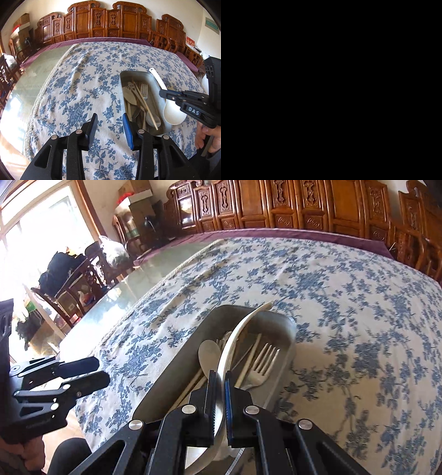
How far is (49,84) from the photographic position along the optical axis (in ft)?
0.97

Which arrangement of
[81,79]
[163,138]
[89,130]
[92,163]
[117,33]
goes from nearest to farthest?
1. [163,138]
2. [89,130]
3. [92,163]
4. [81,79]
5. [117,33]

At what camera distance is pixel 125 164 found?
5.91 inches

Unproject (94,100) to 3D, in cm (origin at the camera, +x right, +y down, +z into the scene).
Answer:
(-5.0, 1.9, 25.8)

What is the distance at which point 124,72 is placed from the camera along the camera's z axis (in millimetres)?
267

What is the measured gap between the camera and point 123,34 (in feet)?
3.37

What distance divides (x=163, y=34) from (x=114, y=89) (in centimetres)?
146.4

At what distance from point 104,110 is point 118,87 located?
0.10 m

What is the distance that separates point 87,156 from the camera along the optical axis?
159mm

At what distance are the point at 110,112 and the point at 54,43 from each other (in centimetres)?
157.0

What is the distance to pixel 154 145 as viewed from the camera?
0.07 metres

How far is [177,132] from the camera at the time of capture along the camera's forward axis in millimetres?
191

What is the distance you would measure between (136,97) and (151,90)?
80 millimetres

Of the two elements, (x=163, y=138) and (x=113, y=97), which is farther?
(x=113, y=97)

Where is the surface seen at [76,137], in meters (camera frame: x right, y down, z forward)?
(-0.033, 0.042, 0.071)

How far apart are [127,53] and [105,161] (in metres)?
0.51

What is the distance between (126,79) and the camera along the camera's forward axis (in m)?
0.28

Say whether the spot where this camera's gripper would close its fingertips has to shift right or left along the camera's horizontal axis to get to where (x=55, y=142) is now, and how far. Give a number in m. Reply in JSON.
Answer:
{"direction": "left", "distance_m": 0.052}

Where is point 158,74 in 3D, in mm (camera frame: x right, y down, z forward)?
(235, -96, 358)

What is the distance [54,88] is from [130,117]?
0.961 feet

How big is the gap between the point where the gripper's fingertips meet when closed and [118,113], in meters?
0.11

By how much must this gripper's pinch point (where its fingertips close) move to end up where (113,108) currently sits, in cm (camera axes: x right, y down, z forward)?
(1.0, 0.7, 11.3)

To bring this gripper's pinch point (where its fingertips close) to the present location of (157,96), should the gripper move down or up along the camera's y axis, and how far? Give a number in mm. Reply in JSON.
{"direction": "up", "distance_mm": 29}

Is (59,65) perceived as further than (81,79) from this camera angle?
Yes

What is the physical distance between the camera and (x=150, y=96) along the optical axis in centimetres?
27.4

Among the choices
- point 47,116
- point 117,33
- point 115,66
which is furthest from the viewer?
point 117,33

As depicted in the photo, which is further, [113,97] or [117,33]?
[117,33]
